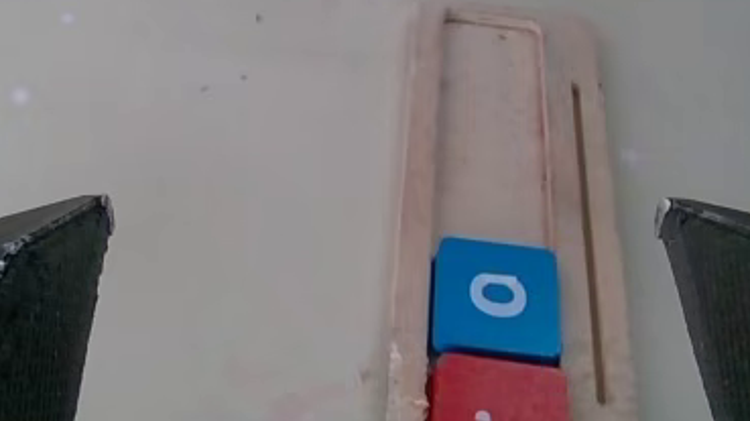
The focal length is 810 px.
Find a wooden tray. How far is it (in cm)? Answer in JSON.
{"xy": [505, 139], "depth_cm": 23.6}
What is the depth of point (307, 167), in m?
0.226
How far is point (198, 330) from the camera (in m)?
0.195
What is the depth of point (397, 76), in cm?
24.9
